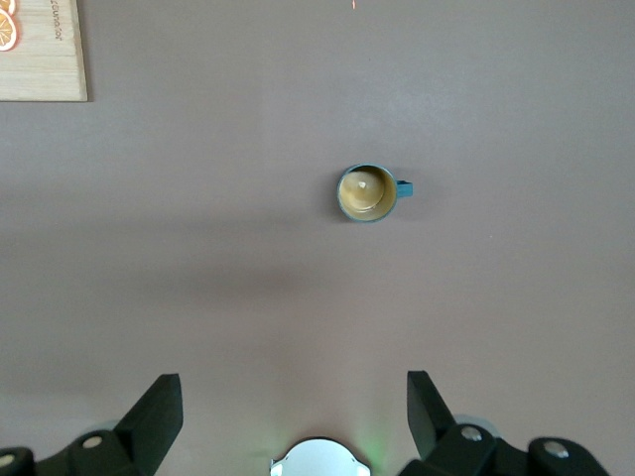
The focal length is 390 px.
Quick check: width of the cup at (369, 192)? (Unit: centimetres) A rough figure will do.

Maybe 9 cm.

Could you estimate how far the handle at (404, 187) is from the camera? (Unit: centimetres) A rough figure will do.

I'd say 59 cm.

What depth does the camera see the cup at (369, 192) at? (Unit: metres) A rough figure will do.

I'd say 0.61 m.

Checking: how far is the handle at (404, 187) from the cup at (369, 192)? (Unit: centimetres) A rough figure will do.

Roughly 6 cm in a straight line.

